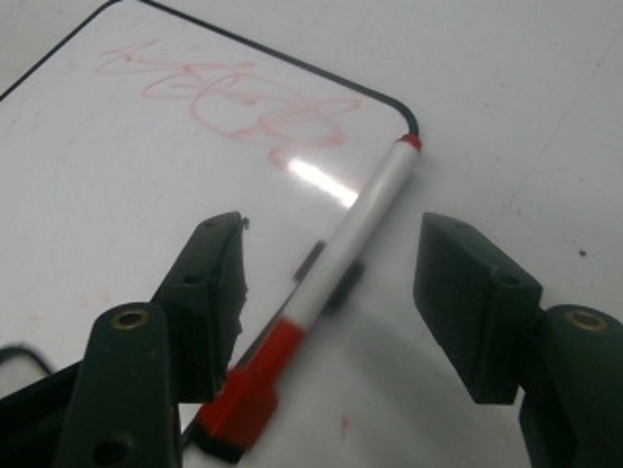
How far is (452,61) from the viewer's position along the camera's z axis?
0.18m

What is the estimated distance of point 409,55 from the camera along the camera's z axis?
0.18m

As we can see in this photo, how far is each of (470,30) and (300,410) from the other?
16.9 centimetres

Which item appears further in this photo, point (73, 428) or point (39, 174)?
point (39, 174)

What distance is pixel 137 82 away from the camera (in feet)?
0.68

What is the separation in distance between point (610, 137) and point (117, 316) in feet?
0.55

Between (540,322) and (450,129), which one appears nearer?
(540,322)

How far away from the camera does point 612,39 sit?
0.17 meters

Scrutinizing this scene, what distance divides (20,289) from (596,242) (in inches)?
8.28

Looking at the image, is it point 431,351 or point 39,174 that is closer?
point 431,351

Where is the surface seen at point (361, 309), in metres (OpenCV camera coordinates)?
(0.016, 0.025, 0.141)

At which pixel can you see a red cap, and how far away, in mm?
(252,390), 130 mm

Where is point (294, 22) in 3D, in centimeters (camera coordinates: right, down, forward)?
(-0.8, -10.4, 20.8)

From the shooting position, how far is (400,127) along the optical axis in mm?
166

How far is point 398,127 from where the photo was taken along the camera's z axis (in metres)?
0.17

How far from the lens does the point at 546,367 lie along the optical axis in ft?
0.21

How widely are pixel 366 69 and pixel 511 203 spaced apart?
3.35 inches

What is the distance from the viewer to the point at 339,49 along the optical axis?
0.19m
